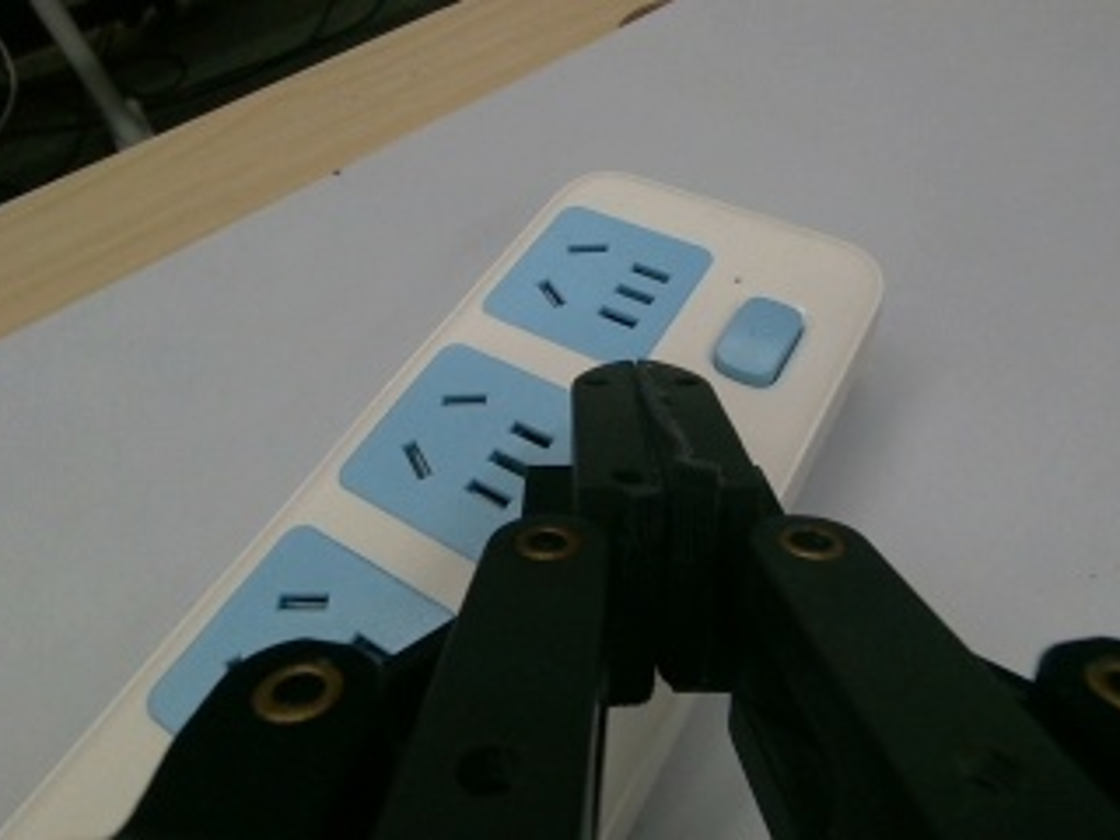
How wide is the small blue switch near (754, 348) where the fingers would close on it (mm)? The span of the small blue switch near (754, 348) from edge to edge is 12 millimeters.
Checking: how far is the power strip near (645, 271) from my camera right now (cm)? The power strip near (645, 271) lies at roughly 15.0 centimeters from the camera.
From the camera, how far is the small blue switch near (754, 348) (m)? The small blue switch near (754, 348) is at a depth of 0.134 meters.
